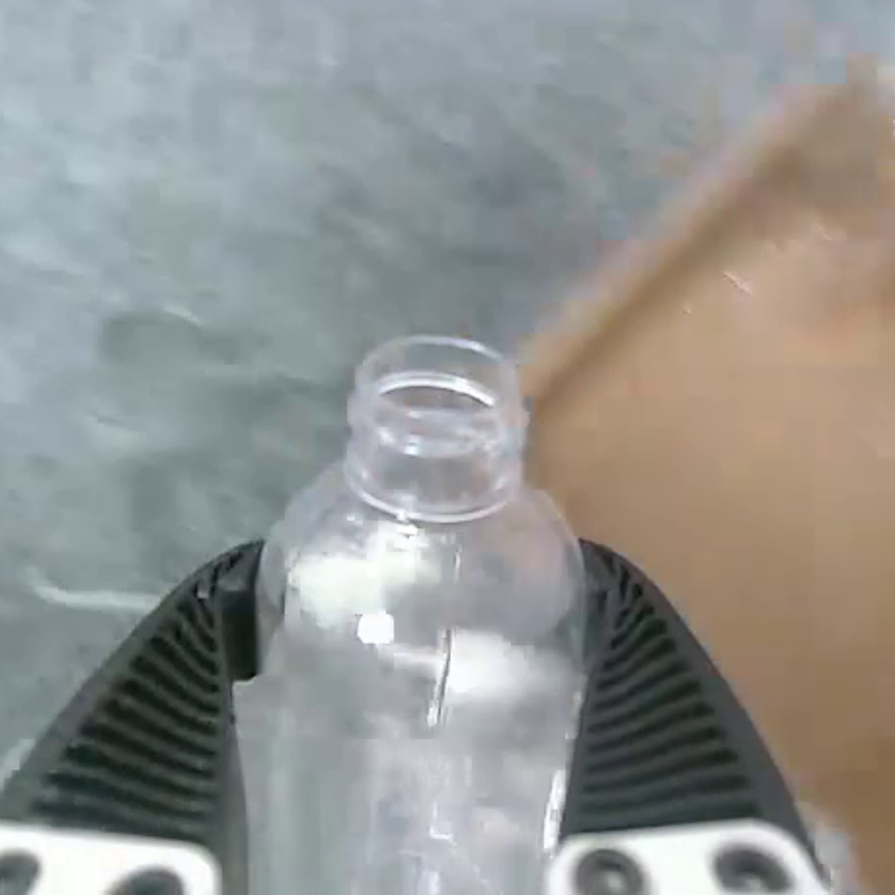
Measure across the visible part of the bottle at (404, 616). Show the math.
True span ~ 4.6 cm
Edge pixels: (260, 616), (583, 616)
Span in the image = 583 - 260 = 323 px
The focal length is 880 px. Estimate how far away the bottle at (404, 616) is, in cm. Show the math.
Distance from the camera = focal length * true span / span in the image = 880 * 4.6 / 323 = 12.5 cm
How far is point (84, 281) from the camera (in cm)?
25.1
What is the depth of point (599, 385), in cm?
28.3
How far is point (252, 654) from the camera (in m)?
0.12
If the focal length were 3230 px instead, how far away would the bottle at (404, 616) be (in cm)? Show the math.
Distance from the camera = focal length * true span / span in the image = 3230 * 4.6 / 323 = 46.0 cm
